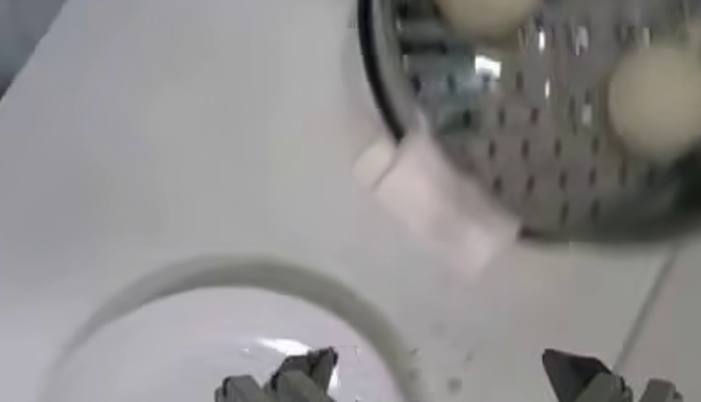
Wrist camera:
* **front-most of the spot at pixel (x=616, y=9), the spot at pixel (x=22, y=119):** The spot at pixel (x=616, y=9)
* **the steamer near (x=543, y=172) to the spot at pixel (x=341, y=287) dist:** 21 cm
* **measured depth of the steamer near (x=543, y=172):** 38 cm
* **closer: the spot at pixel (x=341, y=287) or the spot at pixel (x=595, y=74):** The spot at pixel (x=595, y=74)
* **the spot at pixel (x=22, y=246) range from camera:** 46 cm
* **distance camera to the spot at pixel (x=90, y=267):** 47 cm
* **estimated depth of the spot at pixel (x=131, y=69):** 47 cm
